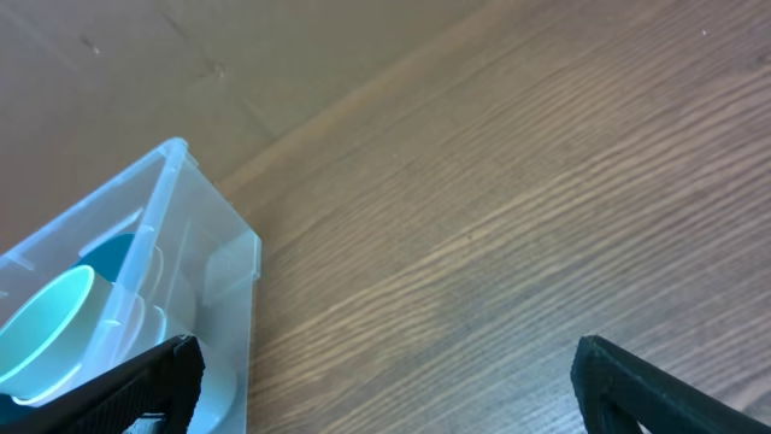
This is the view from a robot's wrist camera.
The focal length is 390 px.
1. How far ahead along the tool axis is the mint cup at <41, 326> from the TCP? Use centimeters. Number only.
12.2
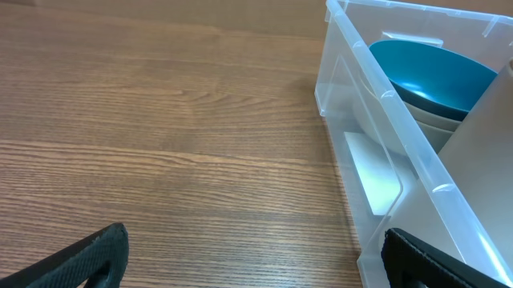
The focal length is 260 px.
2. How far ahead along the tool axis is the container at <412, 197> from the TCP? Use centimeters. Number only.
5.2
